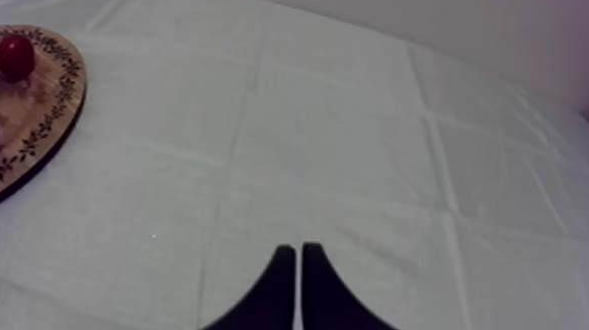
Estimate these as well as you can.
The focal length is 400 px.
The depth of the surface at 25,308 is 22 centimeters.
Ranking the surface at 554,321 and the surface at 467,103 by depth, the farther comes out as the surface at 467,103.
In camera coordinates, the surface at 532,214 has a depth of 39 centimeters.
In camera coordinates, the surface at 491,20 has a depth of 56 centimeters.
The estimated distance from the surface at 365,77 to the surface at 467,103 is 16 centimeters.
